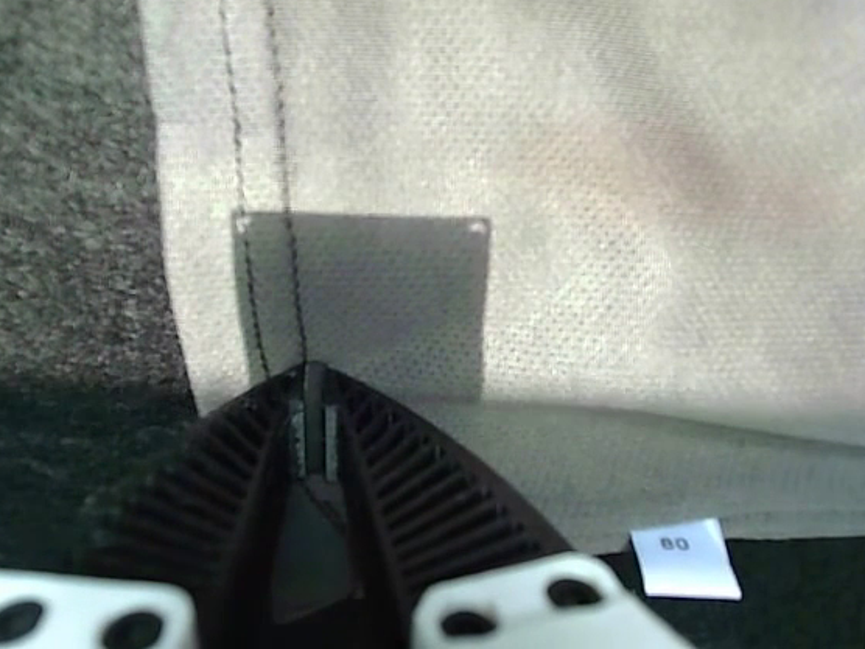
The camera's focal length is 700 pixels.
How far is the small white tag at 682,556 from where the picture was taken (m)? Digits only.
0.141
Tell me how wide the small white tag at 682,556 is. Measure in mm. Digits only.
19
